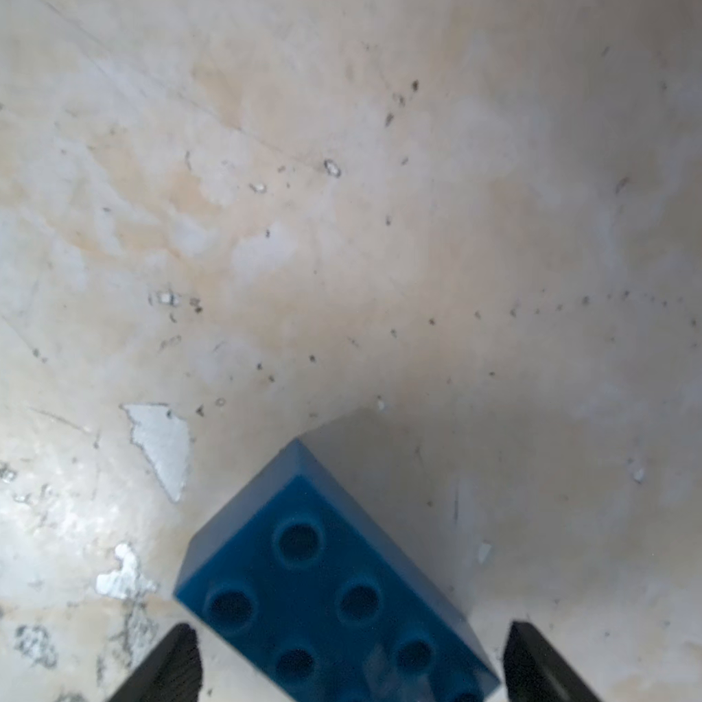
In the wrist camera view, aligning the jaws with the blue brick at pixel (294, 578) takes a move of 1 cm to the left and 2 cm up.
From the viewpoint of this photo, the blue brick at pixel (294, 578) is 8 cm away.
